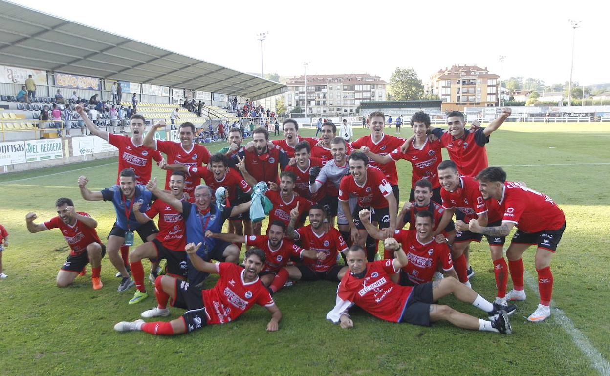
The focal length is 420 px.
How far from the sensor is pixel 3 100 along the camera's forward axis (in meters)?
22.4

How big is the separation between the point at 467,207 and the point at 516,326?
146 cm

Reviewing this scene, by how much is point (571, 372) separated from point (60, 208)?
19.2 ft

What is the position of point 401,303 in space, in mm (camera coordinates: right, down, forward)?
(1037, 1247, 4496)

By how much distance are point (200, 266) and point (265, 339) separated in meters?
1.06

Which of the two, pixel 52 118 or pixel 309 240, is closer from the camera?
pixel 309 240

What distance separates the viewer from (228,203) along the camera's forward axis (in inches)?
263

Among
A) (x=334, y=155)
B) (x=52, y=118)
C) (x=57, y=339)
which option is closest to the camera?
(x=57, y=339)

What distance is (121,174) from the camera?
18.2 feet

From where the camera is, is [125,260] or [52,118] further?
[52,118]

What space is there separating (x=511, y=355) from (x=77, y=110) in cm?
703

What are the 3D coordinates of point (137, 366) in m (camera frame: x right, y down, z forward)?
(-1.50, 1.60, 3.74)

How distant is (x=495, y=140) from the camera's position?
2750cm

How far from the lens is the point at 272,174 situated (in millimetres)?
6918

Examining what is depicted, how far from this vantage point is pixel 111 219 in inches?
371

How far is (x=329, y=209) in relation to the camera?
652 centimetres

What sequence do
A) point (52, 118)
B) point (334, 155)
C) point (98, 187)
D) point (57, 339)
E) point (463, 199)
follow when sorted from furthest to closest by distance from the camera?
point (52, 118) → point (98, 187) → point (334, 155) → point (463, 199) → point (57, 339)

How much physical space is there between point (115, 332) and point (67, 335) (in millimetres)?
460

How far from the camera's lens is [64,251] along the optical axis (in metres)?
7.15

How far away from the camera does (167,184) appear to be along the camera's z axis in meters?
7.28

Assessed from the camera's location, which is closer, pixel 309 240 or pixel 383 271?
pixel 383 271

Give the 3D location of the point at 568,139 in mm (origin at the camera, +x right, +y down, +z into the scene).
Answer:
(16738, -3087, 26562)

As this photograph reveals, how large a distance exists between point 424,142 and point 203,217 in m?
3.41
